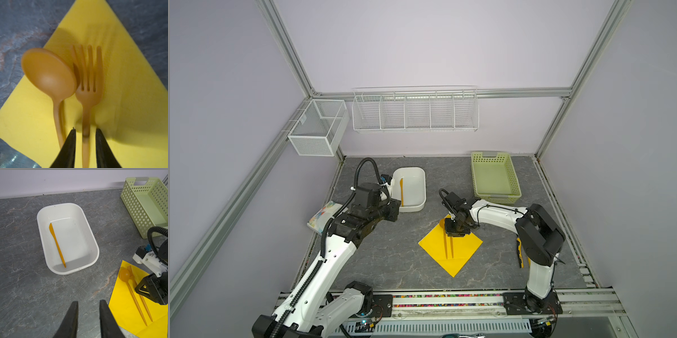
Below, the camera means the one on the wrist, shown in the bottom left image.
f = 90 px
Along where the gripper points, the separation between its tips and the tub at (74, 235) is 313 mm.
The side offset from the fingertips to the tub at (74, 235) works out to 47 mm to the left.
